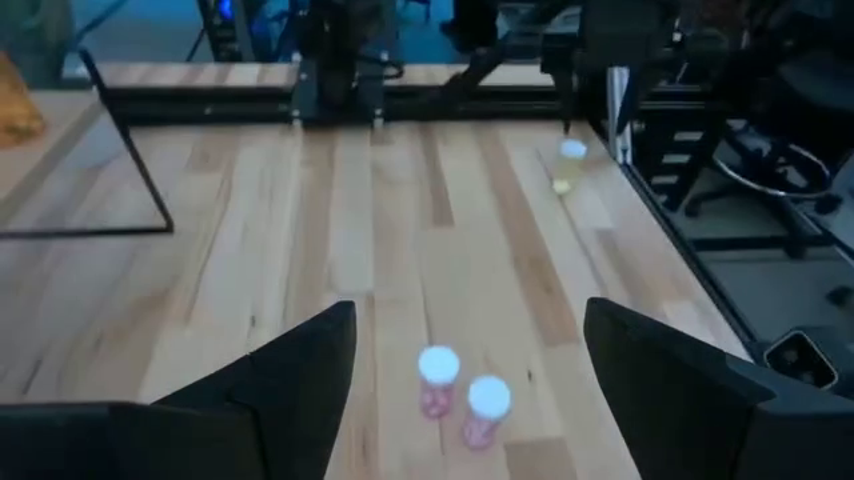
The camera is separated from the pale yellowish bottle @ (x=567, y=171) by 19.4 inches.
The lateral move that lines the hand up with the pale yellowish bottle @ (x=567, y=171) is 5.7 inches right.
